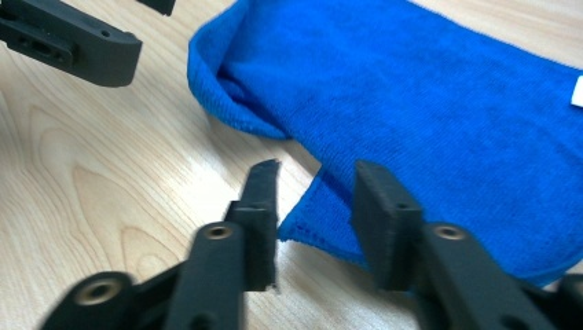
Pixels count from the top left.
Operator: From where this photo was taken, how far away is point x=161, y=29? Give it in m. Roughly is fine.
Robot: 0.26m from the camera.
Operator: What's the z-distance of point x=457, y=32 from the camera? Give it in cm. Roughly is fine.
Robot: The depth is 25cm.
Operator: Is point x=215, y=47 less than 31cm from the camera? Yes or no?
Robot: Yes.
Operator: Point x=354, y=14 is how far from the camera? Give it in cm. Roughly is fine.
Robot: It's about 27cm away.
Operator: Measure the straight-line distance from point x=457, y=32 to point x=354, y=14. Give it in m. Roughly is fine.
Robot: Somewhere around 0.09m.
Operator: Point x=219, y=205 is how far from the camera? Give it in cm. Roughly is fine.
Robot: Looks like 16cm.
